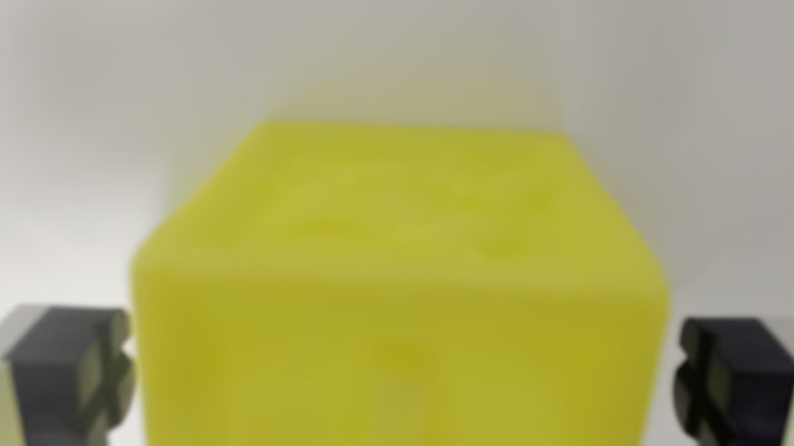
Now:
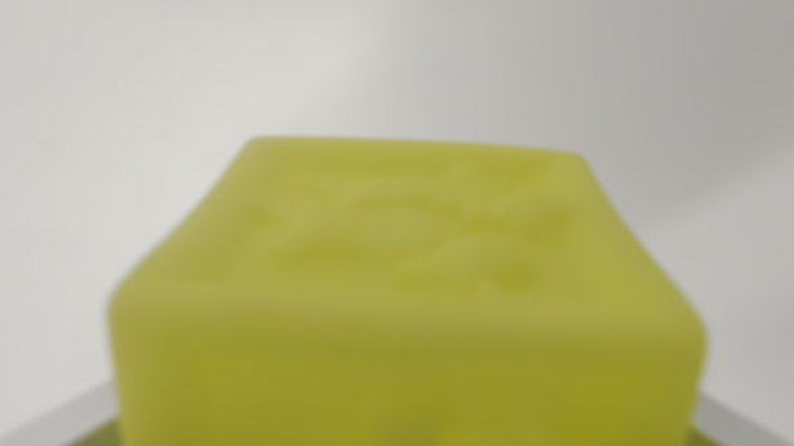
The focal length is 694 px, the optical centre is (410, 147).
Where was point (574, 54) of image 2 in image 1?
[787, 213]
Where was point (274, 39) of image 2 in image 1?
[78, 182]
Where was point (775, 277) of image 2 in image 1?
out of view
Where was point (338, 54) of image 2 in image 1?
hidden
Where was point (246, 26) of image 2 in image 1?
[10, 154]
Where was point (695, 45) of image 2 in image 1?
out of view
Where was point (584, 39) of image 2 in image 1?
out of view
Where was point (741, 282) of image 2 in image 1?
out of view
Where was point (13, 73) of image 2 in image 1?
out of view
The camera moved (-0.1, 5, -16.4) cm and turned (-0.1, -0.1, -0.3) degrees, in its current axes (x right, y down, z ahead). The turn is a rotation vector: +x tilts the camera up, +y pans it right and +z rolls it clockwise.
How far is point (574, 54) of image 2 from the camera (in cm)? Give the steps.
Match in image 1: (787, 213)
Lens distortion: small
Corrected for the turn = (787, 213) rotated by (0.1, 0.1, 0.3) degrees = (788, 214)
Shift in x = 788 − 574 = 214 px
Pixels from centre = 788 − 410 = 378 px
Depth = (focal length × move right − pixels from centre × move ahead) ÷ shift = (694 × (-0.1) − 378 × (-16.4)) ÷ 214 = (-69.4 − (-6199.2)) ÷ 214 = 6129.8 ÷ 214 = 28.6 cm
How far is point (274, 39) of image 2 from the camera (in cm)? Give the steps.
Match in image 1: (78, 182)
Lens distortion: small
Corrected for the turn = (78, 182) rotated by (0.1, 0.1, 0.3) degrees = (79, 179)
Shift in x = 79 − 274 = -195 px
Pixels from centre = 79 − 410 = -331 px
Depth = (focal length × move right − pixels from centre × move ahead) ÷ shift = (694 × (-0.1) − (-331) × (-16.4)) ÷ (-195) = (-69.4 − 5428.4) ÷ (-195) = -5497.8 ÷ (-195) = 28.2 cm
